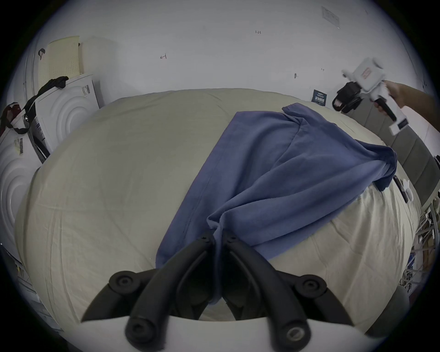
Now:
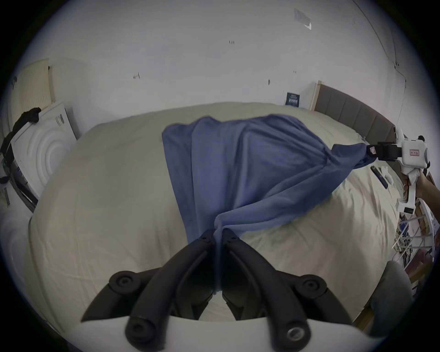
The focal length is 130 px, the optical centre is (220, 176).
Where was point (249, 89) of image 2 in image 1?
[274, 80]
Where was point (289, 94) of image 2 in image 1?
[315, 91]
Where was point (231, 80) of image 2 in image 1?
[255, 68]
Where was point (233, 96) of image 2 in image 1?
[256, 85]
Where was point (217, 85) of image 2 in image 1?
[241, 72]
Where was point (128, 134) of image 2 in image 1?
[144, 103]
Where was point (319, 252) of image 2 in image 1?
[324, 242]
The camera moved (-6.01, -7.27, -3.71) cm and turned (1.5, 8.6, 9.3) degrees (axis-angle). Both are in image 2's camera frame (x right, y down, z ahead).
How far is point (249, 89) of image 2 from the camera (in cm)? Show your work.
Match in image 1: (274, 80)
Lens distortion: too large to triangulate
Depth ~ 84.7 cm
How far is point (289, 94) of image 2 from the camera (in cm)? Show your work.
Match in image 1: (315, 91)
Lens distortion: too large to triangulate
Depth ~ 93.5 cm
